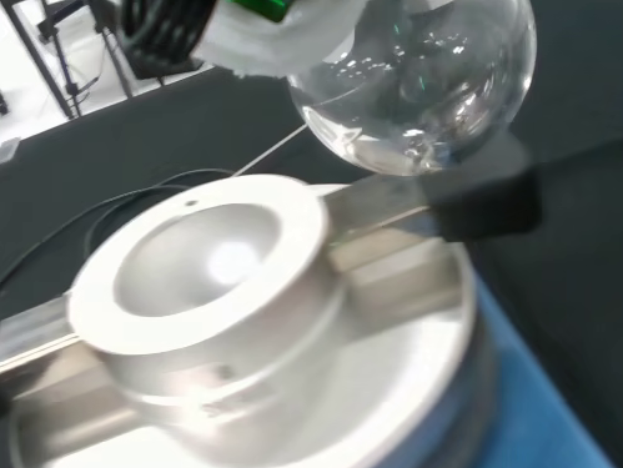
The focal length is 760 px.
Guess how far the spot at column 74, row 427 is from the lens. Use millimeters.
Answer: approximately 218 millimeters
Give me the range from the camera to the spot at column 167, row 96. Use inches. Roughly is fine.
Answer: approximately 28 inches
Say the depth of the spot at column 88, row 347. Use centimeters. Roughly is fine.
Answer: approximately 21 centimeters
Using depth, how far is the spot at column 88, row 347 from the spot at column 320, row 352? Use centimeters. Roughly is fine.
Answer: approximately 7 centimeters
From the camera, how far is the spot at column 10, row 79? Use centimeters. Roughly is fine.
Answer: approximately 392 centimeters
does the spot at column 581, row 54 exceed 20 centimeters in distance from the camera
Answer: yes
